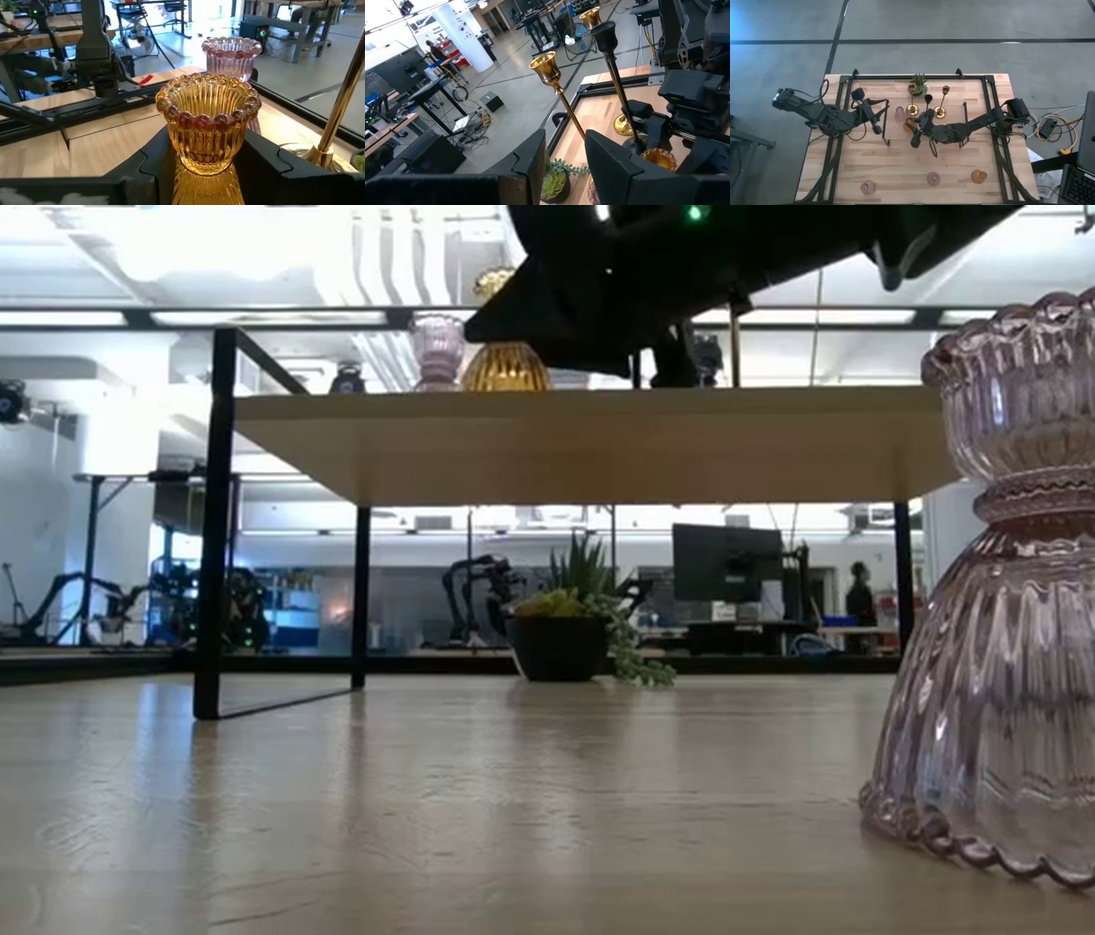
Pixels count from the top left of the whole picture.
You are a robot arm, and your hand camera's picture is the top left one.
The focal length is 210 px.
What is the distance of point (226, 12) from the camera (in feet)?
15.860

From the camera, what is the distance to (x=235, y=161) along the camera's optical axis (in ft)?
0.316

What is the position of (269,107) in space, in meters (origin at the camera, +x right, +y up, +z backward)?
(0.214, -0.012, -0.504)

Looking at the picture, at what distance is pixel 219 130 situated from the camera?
71mm

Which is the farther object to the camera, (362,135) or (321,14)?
(321,14)

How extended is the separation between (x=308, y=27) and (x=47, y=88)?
3.380m

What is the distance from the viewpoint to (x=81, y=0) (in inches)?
16.10

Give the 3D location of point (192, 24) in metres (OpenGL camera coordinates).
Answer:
(0.220, 1.845, -4.873)

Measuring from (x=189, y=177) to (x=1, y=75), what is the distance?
1513 mm

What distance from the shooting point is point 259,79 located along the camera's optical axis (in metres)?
2.595

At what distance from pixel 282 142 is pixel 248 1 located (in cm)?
385.4

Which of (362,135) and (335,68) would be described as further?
(335,68)

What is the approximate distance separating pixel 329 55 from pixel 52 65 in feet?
12.446

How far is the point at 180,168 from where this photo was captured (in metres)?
0.091

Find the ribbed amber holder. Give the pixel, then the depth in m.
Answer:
(207, 131), 0.071 m

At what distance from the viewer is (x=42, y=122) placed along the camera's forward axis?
1.417 feet

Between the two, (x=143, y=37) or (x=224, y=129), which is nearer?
(x=224, y=129)

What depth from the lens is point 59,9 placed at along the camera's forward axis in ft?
6.682
